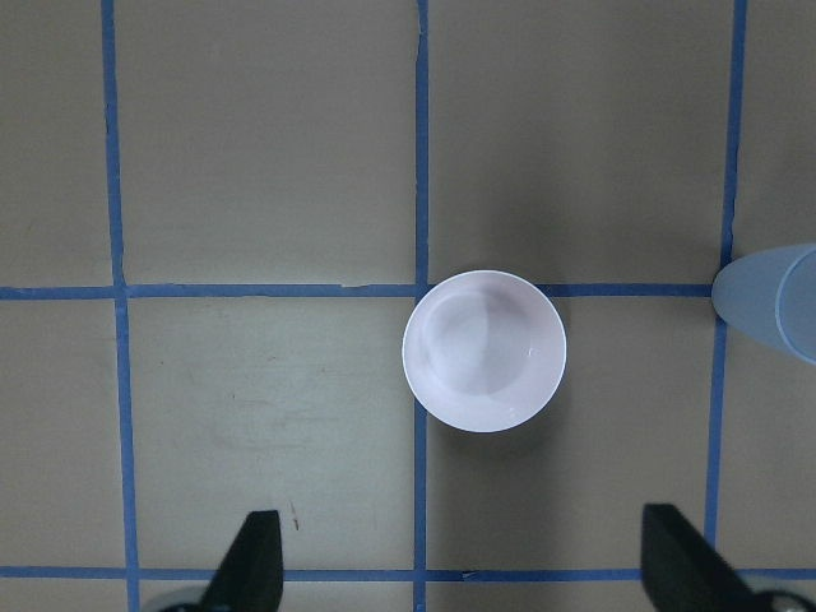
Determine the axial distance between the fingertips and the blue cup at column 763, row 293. It's 22.6 centimeters.
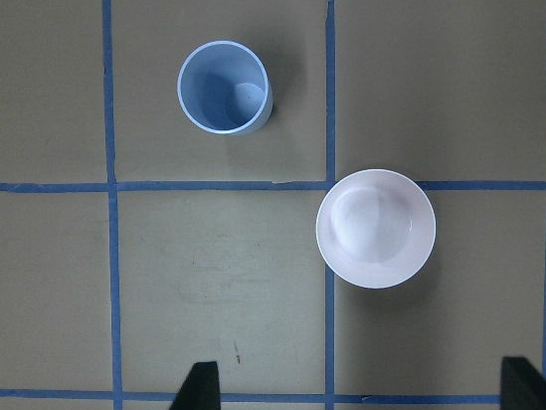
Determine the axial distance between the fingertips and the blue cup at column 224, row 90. It's 34.3 centimeters.
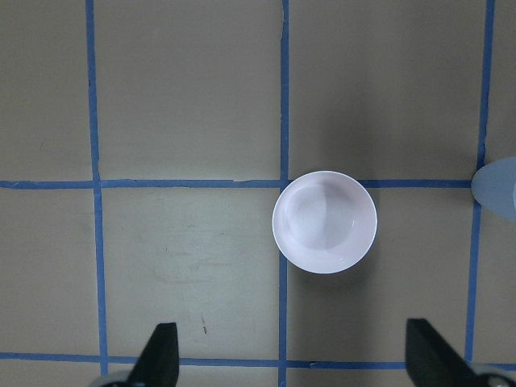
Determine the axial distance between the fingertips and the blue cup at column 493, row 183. It's 24.6 centimeters.
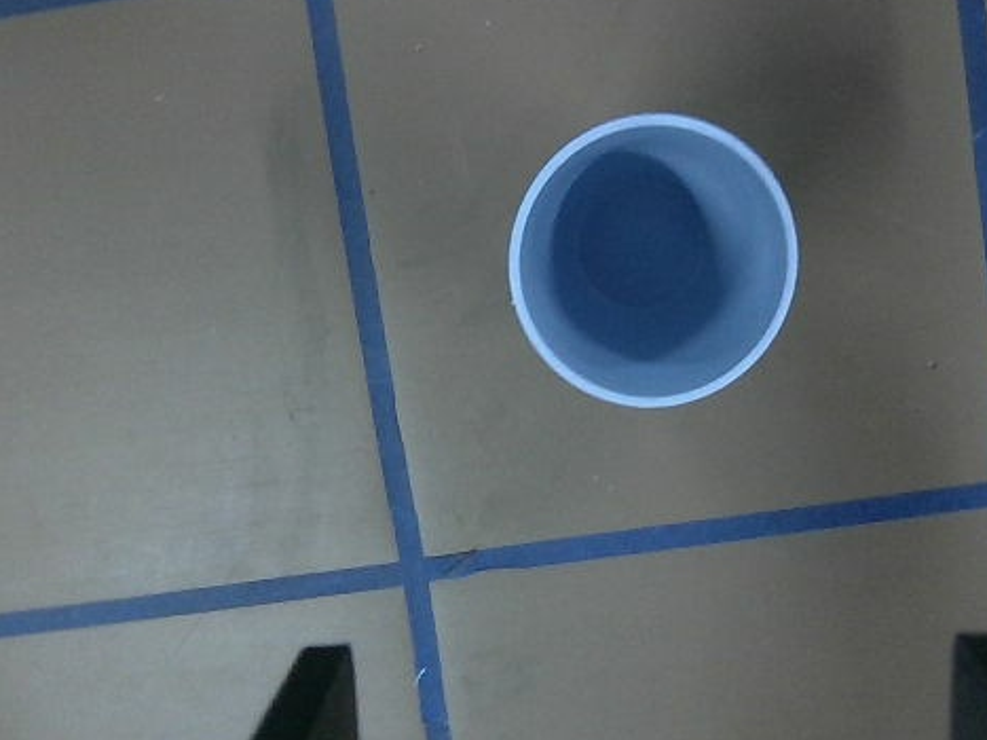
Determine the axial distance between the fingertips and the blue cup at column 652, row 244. It's 21.7 centimeters.
